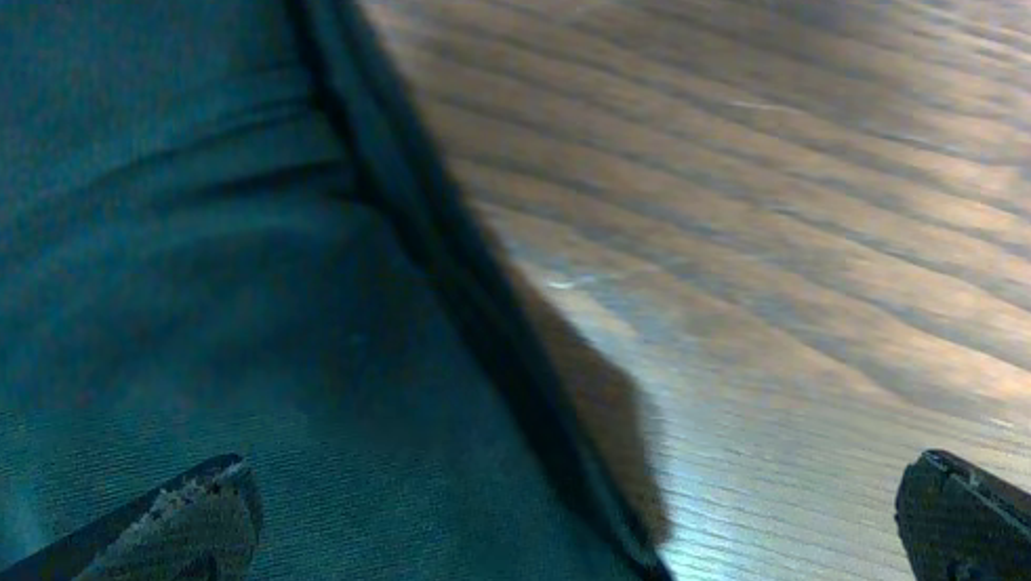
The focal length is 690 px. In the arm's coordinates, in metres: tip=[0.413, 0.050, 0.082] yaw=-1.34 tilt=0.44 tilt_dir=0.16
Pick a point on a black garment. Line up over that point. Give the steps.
Black garment: at (205, 287)
Spot straight below the gripper: (566, 367)
Gap right in the picture ≈ -0.096 m
Gap up in the picture ≈ 0.021 m
Picture right, in the arm's axes = (cos(yaw), sin(yaw)) = (cos(-1.34), sin(-1.34)) = (0.229, -0.973)
Picture up, in the arm's axes = (-sin(yaw), cos(yaw)) = (0.973, 0.229)
Move = gap right × picture right + gap up × picture up = -0.096 × (0.229, -0.973) + 0.021 × (0.973, 0.229) = (-0.002, 0.098) m
Goal = tip + move = (0.413, 0.050) + (-0.002, 0.098) = (0.411, 0.148) m
Distance to move = √((-0.002)² + 0.098²) = 0.098 m
Lined up to begin with (within 0.02 m)? 0.098 ≥ 0.02, so no
